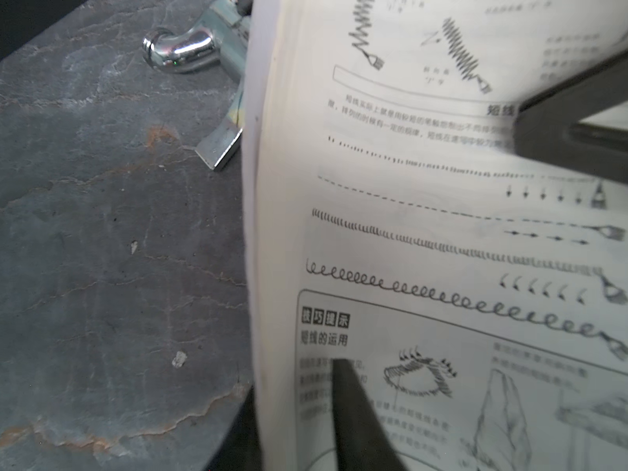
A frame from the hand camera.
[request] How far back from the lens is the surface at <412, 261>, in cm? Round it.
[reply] 11 centimetres
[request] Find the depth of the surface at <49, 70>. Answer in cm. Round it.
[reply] 15 centimetres
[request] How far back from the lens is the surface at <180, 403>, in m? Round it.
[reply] 0.12 metres
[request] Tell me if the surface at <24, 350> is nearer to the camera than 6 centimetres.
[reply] No
